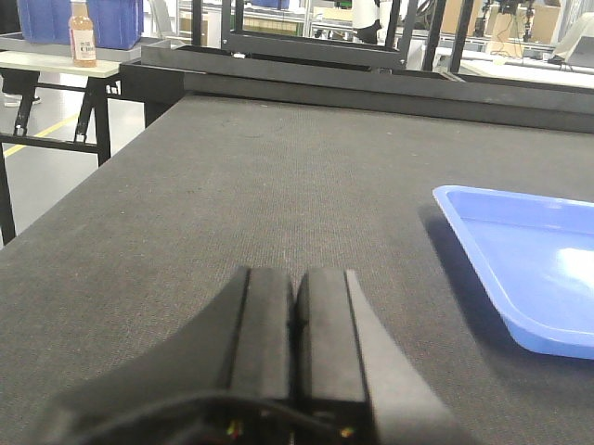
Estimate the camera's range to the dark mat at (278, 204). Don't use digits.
fifty-two centimetres
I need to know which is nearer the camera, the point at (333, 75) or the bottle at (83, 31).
the point at (333, 75)
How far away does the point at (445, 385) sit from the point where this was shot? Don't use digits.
twenty-nine centimetres
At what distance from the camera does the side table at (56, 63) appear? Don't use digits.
one hundred twenty centimetres
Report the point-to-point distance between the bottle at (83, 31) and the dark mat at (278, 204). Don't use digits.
ninety-three centimetres
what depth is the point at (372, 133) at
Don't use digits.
eighty-three centimetres
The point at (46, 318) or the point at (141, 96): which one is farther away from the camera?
the point at (141, 96)
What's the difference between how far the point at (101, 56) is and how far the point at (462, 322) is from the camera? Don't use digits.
ninety-two centimetres
